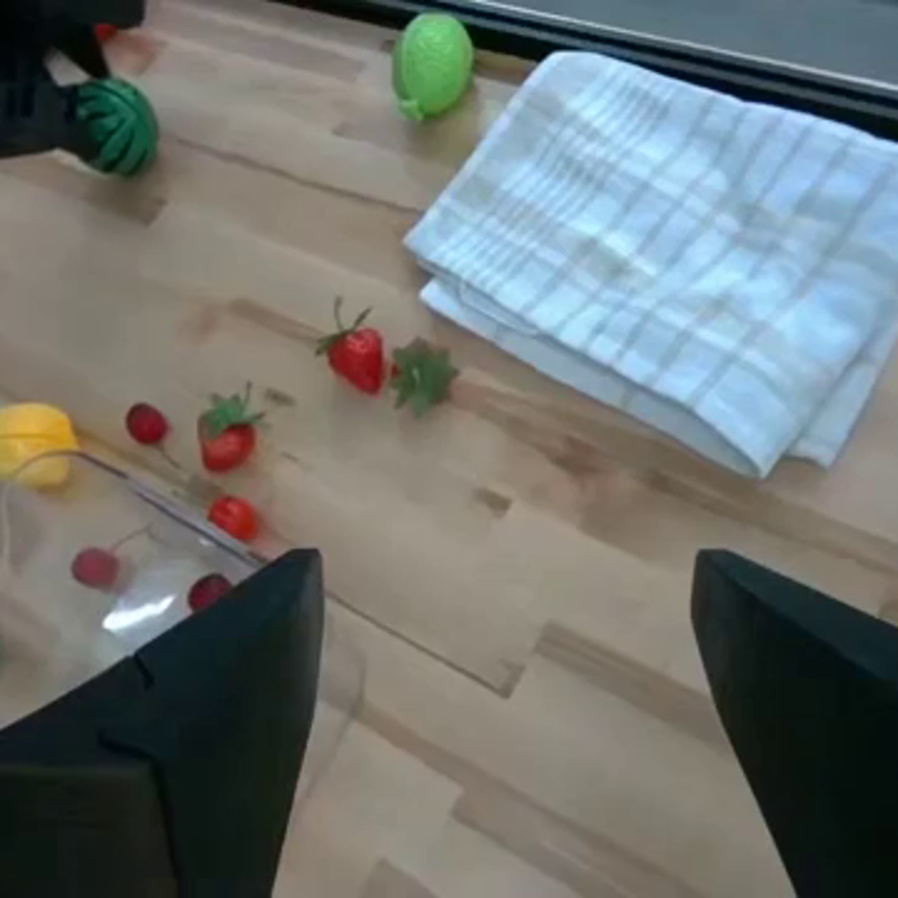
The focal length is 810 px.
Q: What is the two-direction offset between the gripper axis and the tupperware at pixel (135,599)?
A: Move 18 centimetres to the left and 18 centimetres down.
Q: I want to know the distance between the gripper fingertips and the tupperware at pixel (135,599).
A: My estimate: 38 centimetres.
